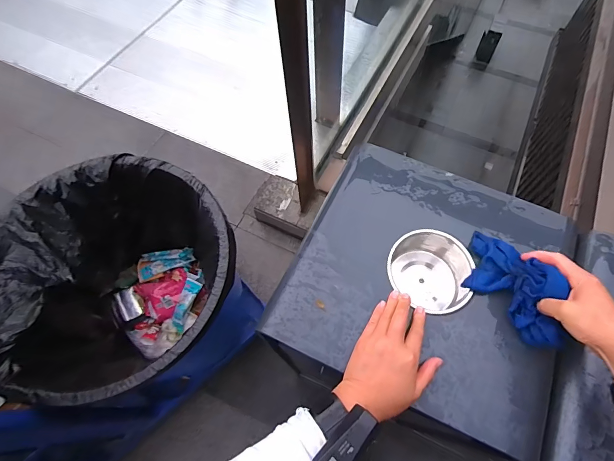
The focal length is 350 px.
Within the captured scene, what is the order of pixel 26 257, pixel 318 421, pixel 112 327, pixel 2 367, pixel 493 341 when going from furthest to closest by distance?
pixel 112 327
pixel 26 257
pixel 2 367
pixel 493 341
pixel 318 421

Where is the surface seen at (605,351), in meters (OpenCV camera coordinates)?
(0.308, 0.124, 0.334)

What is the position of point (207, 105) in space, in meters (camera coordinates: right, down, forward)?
(-0.553, -0.704, 2.008)

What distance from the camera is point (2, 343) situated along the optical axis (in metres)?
0.698

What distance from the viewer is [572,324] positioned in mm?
361

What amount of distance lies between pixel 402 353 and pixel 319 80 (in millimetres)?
1333

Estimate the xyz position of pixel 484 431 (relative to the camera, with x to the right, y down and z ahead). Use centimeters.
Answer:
(21.2, 23.8, 39.7)

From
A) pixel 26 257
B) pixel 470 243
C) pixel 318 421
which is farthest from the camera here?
pixel 26 257

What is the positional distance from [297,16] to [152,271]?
2.779ft

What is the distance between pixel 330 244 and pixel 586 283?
0.320m

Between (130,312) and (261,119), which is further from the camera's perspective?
(261,119)

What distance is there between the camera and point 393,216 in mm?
528

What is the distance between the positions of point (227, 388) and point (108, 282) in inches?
22.63

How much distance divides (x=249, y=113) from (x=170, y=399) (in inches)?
60.83

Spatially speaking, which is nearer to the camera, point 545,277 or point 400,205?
point 545,277

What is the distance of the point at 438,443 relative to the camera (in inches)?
43.22

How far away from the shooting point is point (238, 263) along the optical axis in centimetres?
147.6

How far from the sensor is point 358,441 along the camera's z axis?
0.329m

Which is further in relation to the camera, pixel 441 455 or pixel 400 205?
pixel 441 455

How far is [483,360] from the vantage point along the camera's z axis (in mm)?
435

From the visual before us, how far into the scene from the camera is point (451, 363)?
1.425 ft

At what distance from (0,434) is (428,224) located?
781 millimetres

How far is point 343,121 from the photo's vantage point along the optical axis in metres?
1.615
